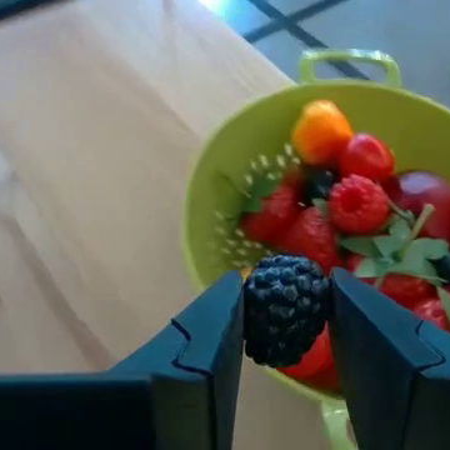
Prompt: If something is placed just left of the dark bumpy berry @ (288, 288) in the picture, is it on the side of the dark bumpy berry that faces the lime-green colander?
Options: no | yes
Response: no

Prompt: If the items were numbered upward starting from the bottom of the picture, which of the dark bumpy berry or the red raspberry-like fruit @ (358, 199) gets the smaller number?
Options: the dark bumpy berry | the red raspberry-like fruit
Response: the dark bumpy berry

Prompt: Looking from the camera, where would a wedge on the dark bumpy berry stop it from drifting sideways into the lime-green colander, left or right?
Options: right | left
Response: right

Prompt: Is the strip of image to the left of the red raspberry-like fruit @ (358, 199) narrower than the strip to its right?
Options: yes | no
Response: no

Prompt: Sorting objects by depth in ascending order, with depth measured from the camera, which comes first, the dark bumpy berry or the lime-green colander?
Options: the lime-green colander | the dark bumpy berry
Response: the dark bumpy berry

